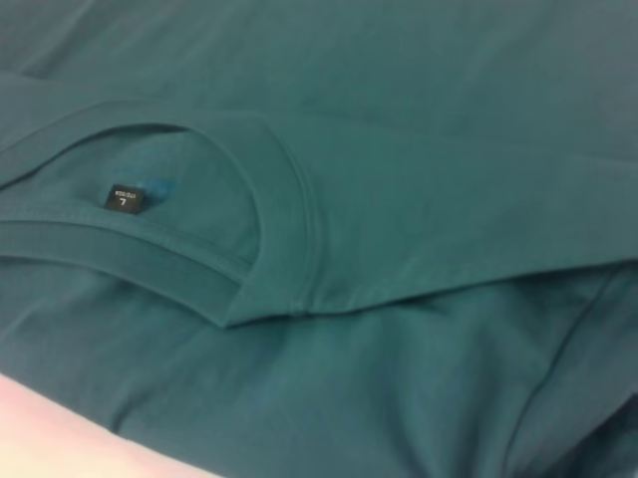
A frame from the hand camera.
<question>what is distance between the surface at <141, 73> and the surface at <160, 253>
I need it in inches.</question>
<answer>5.1</answer>
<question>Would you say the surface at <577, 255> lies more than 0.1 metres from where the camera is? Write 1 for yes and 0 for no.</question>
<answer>1</answer>
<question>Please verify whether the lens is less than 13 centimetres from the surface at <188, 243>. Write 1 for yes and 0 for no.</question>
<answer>0</answer>
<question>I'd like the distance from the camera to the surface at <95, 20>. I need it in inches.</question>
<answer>15.3</answer>
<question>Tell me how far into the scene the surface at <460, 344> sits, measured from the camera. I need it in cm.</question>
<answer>22.1</answer>
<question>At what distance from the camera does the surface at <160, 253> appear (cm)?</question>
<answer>27.4</answer>
